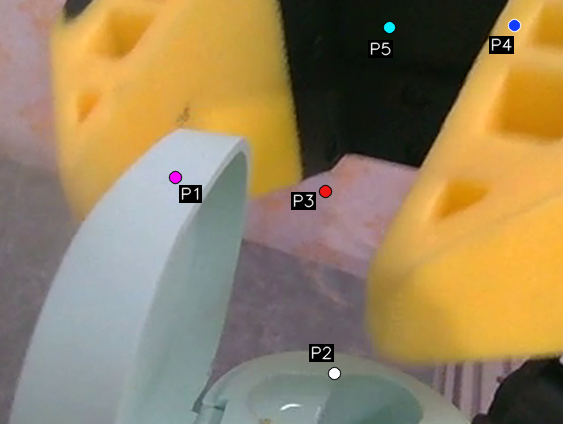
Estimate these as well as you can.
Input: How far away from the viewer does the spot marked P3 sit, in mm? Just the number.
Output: 779
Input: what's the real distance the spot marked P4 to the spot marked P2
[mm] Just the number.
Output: 53
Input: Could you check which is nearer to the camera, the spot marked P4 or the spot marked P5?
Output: spot marked P4
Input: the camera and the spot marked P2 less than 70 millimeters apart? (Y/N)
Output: N
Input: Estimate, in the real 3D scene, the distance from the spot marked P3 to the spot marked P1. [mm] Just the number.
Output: 710
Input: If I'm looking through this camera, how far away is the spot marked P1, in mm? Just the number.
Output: 72
